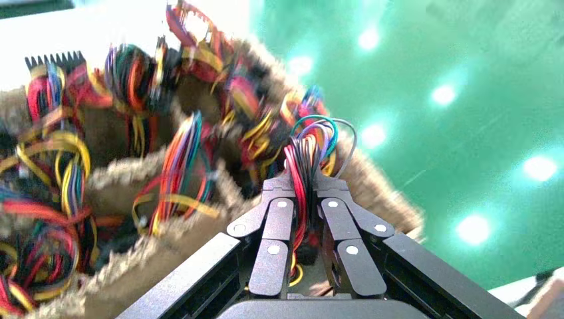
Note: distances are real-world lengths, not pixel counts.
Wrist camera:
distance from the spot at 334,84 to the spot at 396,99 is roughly 367 mm
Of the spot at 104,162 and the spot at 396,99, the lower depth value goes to the spot at 104,162.
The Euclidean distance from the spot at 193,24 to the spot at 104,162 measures 156 mm.
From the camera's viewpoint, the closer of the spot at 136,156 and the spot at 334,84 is the spot at 136,156.
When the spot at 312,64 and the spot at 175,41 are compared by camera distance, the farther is the spot at 312,64.
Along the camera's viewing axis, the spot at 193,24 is 249 mm out.
